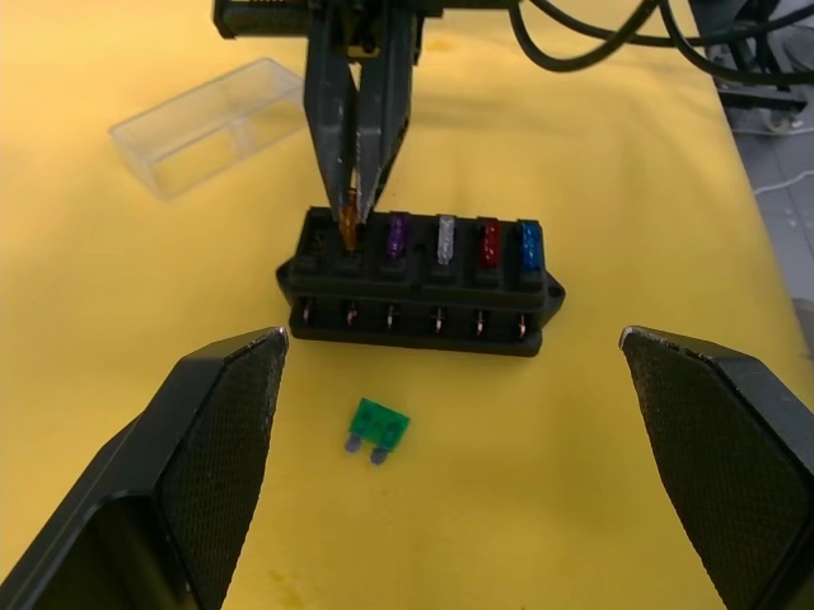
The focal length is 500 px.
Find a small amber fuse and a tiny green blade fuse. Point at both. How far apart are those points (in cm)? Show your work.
Small amber fuse: pixel (347, 229), depth ~ 17.1 cm
Tiny green blade fuse: pixel (375, 425), depth ~ 16.8 cm
Gap across the image ~ 6.7 cm
Depth gap = 17.1 - 16.8 = 0.3 cm
Total distance = sqrt(gap across the image**2 + depth gap**2) = sqrt(6.7**2 + 0.3**2) = 6.7 cm
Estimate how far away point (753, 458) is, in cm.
6.5
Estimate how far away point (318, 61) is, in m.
0.16
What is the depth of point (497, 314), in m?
0.18
